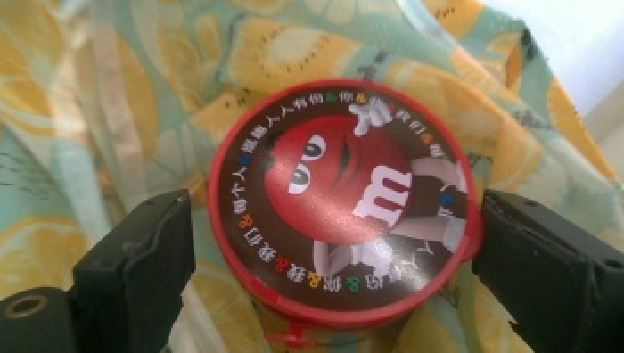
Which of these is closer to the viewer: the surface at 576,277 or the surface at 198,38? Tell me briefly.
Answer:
The surface at 576,277, it seems.
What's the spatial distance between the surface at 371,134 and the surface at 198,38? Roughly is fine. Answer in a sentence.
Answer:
I'd say 10 centimetres.
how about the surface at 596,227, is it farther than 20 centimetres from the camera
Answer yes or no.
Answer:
no
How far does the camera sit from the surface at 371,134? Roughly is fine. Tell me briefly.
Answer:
10 centimetres, roughly.
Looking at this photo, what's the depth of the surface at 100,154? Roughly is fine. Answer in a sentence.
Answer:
That's 11 centimetres.
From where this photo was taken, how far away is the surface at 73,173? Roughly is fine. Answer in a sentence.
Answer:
Its depth is about 10 centimetres.
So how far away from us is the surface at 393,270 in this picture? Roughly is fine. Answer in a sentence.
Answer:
That's 8 centimetres.
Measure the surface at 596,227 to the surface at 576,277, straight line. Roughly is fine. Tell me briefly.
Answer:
Estimated: 4 centimetres.
